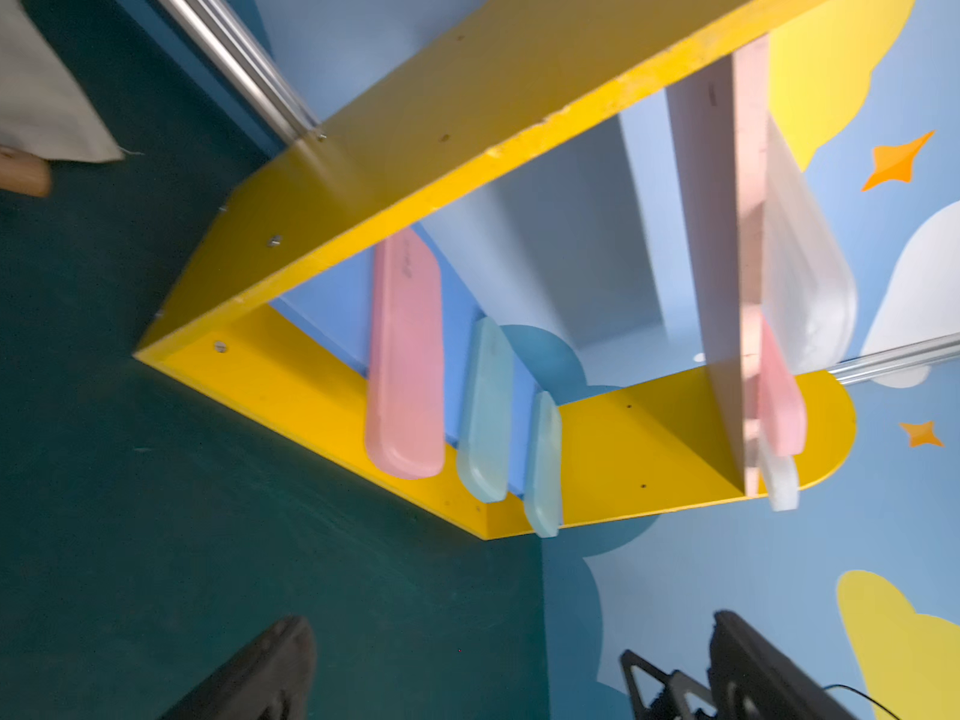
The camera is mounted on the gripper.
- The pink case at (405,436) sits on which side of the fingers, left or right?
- Left.
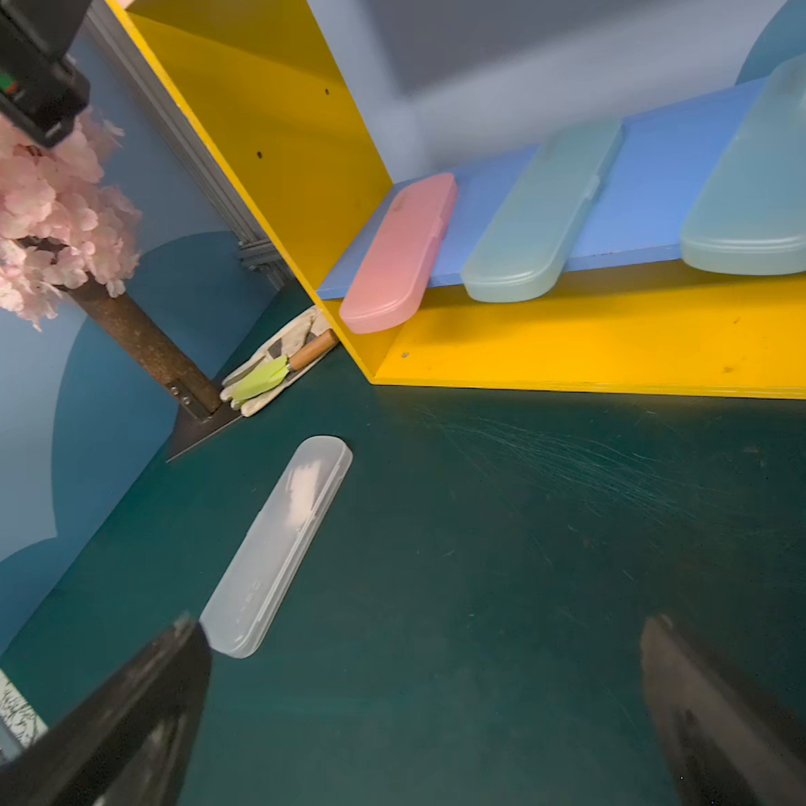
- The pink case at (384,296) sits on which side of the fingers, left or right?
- Left.
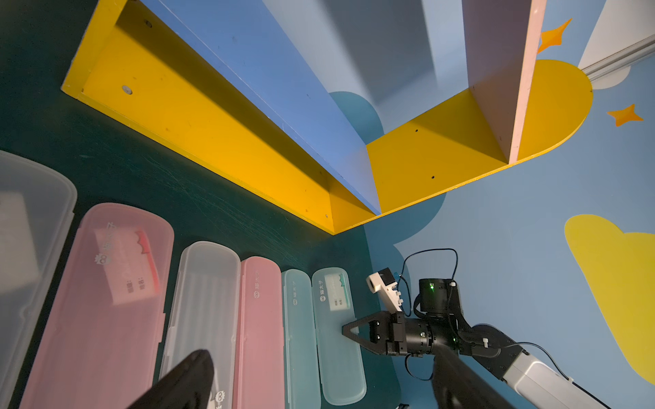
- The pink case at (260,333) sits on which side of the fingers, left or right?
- Left.
